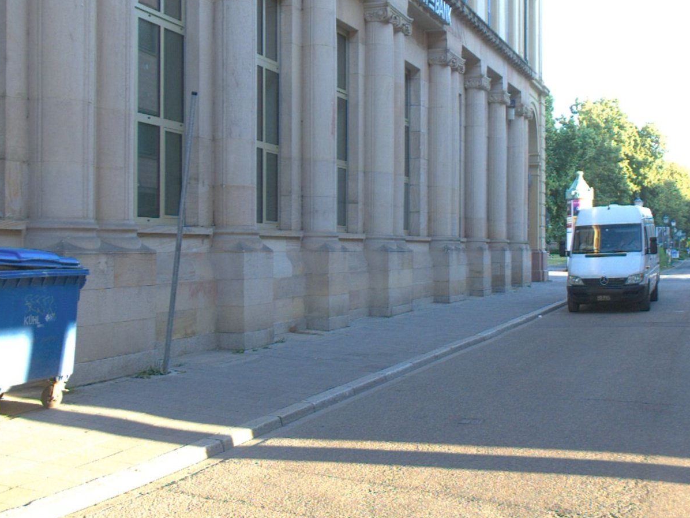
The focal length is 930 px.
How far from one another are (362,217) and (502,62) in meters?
12.0

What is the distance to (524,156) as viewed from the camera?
31.5 meters

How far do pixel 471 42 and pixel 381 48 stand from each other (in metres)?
6.92

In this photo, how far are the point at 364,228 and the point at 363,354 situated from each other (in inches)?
226

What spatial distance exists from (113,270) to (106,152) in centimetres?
124

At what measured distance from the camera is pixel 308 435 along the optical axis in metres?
8.12

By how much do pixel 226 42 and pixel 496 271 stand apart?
1714 cm

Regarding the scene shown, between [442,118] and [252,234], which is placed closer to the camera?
[252,234]

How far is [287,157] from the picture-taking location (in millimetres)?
15596

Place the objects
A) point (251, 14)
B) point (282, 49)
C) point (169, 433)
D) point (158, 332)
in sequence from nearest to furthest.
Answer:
point (169, 433), point (158, 332), point (251, 14), point (282, 49)

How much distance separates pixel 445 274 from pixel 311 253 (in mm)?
7548

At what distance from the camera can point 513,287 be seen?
98.8ft

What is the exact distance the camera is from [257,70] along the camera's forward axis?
43.4 feet

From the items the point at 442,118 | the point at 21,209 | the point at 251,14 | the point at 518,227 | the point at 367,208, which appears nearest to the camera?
the point at 21,209

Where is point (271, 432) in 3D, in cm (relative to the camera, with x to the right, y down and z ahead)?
(-65, 146, 828)

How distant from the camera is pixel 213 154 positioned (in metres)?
13.0

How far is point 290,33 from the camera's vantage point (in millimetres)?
15563

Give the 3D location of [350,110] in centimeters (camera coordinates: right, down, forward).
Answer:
(11, -279, 1837)

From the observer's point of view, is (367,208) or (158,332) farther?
(367,208)

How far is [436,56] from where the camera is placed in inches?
890

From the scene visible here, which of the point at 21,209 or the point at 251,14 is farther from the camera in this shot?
the point at 251,14

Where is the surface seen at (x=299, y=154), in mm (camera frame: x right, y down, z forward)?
(-774, -1682, 15744)

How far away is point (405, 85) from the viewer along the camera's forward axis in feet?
63.5
